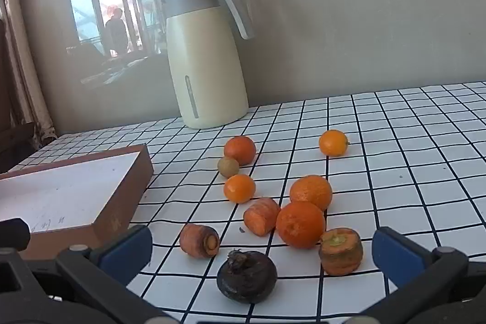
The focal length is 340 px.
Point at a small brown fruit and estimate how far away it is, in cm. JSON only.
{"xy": [341, 247], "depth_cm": 23.4}
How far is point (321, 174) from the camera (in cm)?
38.7
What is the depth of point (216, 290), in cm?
24.5
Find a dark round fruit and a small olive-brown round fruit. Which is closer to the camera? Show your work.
Dark round fruit: at (247, 276), depth ≈ 22.3 cm
Small olive-brown round fruit: at (227, 164), depth ≈ 41.3 cm
Compare the depths: 22.3 < 41.3
Closer: dark round fruit
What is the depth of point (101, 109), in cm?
81.4
